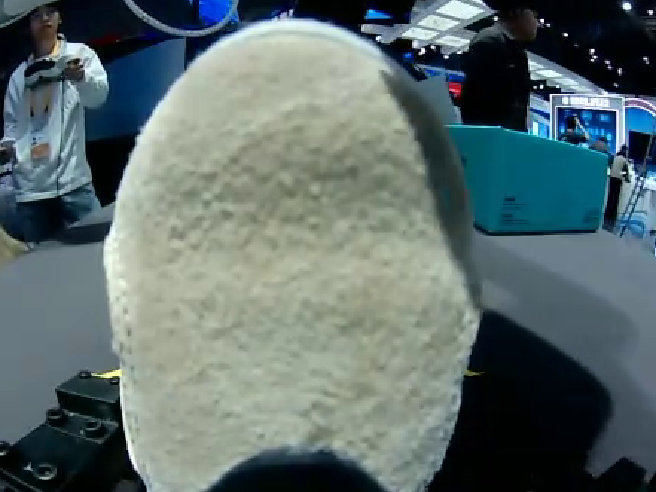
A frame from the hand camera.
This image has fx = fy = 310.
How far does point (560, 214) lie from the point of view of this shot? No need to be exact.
The estimated depth of point (560, 214) from the camera is 0.39m.
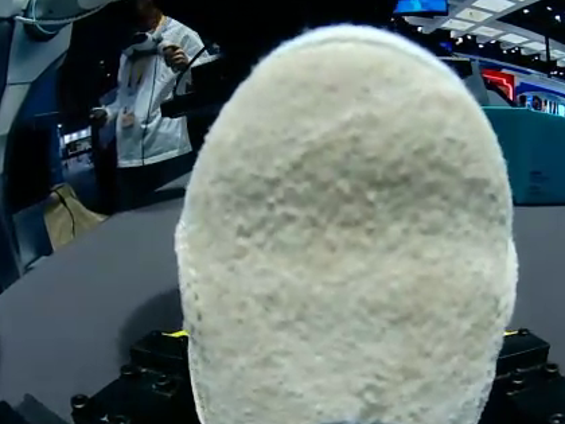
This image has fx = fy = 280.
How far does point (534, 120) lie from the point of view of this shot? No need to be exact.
The estimated depth of point (534, 120) from the camera is 0.25m.
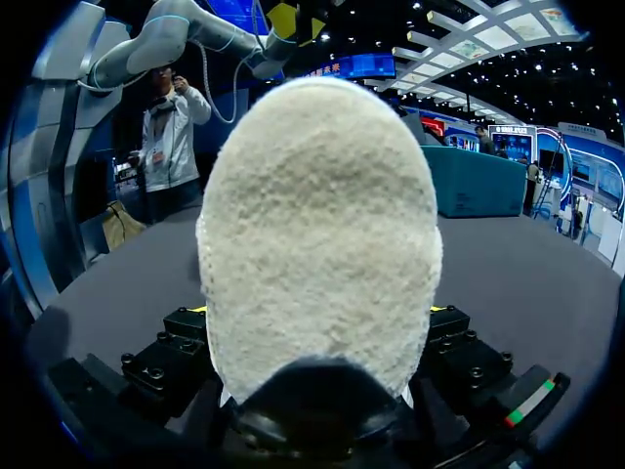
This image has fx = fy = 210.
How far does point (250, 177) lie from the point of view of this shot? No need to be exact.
The estimated depth of point (250, 177) from the camera is 0.05m.
